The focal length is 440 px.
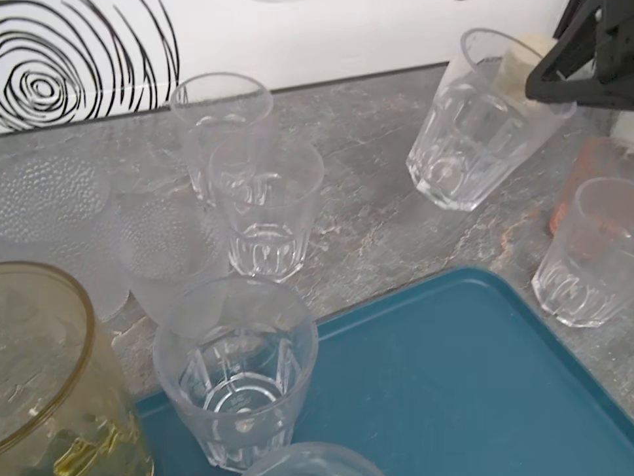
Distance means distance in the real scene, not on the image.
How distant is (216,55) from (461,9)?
351 mm

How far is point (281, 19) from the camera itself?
1.845 feet

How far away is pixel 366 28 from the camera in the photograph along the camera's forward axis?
2.013 feet

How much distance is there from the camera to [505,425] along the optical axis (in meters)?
0.296

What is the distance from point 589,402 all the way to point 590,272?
0.300ft

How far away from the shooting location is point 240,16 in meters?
0.542

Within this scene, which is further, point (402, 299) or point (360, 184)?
point (360, 184)

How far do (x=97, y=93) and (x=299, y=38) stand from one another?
0.252m

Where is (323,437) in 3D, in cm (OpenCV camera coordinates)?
(0.4, 12.5, 28.0)

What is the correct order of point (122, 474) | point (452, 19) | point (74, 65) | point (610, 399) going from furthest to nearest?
point (452, 19) > point (74, 65) > point (610, 399) > point (122, 474)

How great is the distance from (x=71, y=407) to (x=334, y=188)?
1.101 feet

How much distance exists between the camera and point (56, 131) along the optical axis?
1.569 ft

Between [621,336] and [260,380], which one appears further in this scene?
[621,336]

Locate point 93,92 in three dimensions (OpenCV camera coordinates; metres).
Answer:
(-0.257, -0.152, 0.523)

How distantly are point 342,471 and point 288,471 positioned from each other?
25 millimetres

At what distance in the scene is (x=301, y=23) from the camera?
0.574 metres

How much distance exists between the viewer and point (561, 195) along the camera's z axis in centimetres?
47.8

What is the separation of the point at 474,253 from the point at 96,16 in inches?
17.62

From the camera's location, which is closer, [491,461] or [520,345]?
[491,461]

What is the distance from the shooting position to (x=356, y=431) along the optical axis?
0.286 m

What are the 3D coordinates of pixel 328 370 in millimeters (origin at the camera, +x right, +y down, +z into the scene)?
(8, 92, 314)

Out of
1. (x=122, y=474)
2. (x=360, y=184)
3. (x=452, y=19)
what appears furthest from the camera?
(x=452, y=19)

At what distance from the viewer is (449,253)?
0.409 meters
